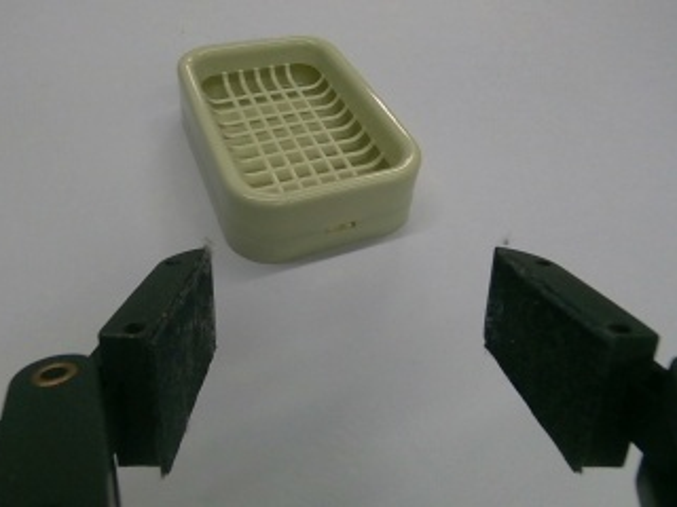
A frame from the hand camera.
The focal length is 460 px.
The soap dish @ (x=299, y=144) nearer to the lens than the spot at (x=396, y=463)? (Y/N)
N

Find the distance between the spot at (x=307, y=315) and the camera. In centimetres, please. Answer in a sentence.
The spot at (x=307, y=315) sits 17.8 centimetres from the camera.

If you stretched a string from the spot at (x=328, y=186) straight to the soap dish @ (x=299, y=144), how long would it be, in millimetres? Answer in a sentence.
The real-world distance between the spot at (x=328, y=186) and the soap dish @ (x=299, y=144) is approximately 44 millimetres.

